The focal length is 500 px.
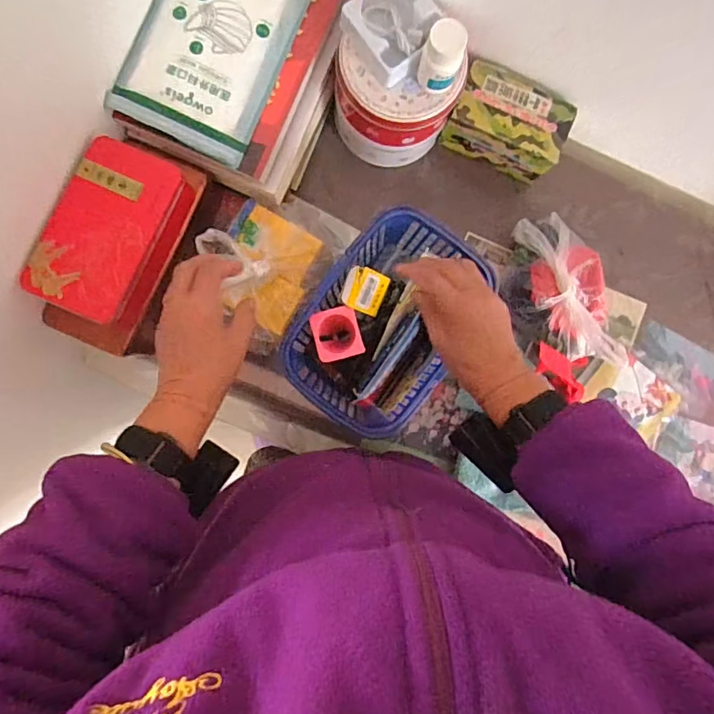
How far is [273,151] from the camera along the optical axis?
509mm

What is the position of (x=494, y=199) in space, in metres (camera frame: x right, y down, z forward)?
(0.177, -0.204, 0.643)

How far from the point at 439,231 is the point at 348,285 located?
10.9cm

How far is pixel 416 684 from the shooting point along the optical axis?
0.553 feet

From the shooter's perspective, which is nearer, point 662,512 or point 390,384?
point 662,512

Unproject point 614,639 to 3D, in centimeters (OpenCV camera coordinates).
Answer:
(10.4, 11.4, 20.1)

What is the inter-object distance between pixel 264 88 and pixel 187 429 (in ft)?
1.152

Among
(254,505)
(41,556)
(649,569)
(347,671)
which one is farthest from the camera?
(254,505)

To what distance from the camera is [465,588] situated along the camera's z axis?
20.3 centimetres

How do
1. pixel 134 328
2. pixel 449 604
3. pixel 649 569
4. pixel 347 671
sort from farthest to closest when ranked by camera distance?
pixel 134 328
pixel 649 569
pixel 449 604
pixel 347 671

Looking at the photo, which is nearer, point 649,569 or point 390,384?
point 649,569

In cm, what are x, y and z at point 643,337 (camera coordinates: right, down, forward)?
(37.3, -2.5, 64.7)

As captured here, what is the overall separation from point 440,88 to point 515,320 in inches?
10.59

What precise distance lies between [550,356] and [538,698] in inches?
17.25

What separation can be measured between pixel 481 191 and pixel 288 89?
0.888ft

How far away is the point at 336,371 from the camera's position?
59.4 cm

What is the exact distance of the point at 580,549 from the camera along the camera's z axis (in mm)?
356

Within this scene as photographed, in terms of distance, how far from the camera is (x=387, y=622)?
187mm

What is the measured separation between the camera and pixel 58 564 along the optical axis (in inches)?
11.33

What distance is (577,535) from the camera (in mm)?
359

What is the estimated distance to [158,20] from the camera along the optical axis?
0.485 meters

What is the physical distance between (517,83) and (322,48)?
0.220m
